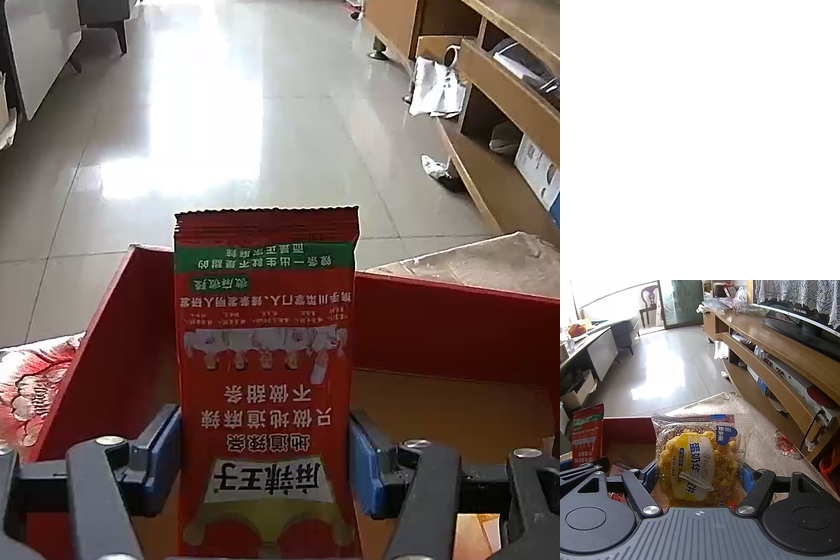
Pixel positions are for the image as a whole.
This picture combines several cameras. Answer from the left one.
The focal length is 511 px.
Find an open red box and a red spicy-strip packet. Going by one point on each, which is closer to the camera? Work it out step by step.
Open red box: at (458, 317), depth ≈ 25.8 cm
Red spicy-strip packet: at (266, 372), depth ≈ 14.0 cm
Compare the depths: 14.0 < 25.8
Closer to the camera: red spicy-strip packet
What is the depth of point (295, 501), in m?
0.13
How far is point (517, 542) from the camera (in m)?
0.06
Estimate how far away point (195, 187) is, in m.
0.91
